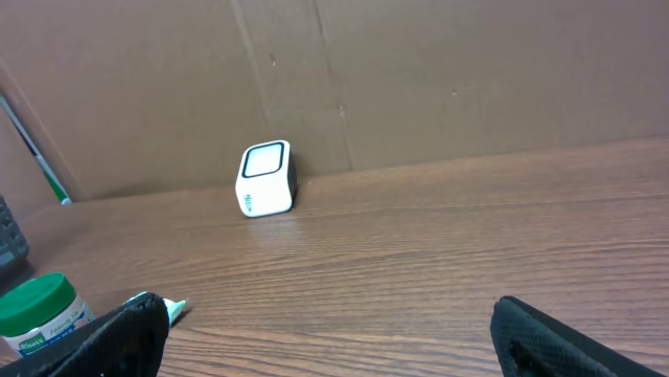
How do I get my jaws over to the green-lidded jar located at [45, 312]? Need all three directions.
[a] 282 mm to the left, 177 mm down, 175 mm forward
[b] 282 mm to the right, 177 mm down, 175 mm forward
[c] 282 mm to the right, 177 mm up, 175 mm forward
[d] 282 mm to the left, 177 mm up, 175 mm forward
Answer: [a] 282 mm to the left, 177 mm down, 175 mm forward
